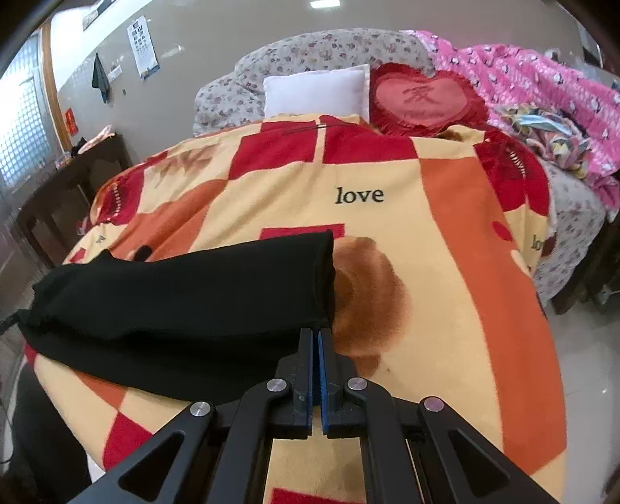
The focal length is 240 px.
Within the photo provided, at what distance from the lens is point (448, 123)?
1.967 feet

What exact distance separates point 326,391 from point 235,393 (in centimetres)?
7.7

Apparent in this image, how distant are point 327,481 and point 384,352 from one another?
0.086 m

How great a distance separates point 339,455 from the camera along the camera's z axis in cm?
9.5

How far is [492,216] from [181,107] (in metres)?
1.664

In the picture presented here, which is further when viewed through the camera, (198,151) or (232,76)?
(232,76)

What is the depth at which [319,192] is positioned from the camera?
0.940ft

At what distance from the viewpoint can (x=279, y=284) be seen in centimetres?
13.8

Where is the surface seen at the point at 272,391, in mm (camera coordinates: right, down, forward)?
(-12, 45, 69)

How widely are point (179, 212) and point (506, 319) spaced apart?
1.241ft

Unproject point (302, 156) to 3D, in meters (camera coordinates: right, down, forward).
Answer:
(-0.010, -0.128, 0.310)

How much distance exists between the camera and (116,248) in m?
0.318

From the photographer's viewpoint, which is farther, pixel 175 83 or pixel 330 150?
pixel 175 83

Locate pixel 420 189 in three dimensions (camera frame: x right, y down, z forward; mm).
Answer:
(128, -74, 259)

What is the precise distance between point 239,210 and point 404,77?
2.824ft

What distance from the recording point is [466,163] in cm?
25.9

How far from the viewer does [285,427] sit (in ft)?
0.191

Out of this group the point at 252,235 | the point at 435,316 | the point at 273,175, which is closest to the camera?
the point at 435,316

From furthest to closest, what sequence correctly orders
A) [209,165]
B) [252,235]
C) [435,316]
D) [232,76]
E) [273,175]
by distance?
[232,76] > [209,165] > [273,175] > [252,235] > [435,316]

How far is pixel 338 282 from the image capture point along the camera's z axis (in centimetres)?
19.1

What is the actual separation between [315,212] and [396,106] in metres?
0.686

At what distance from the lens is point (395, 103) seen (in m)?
0.691

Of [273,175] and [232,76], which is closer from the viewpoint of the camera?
[273,175]
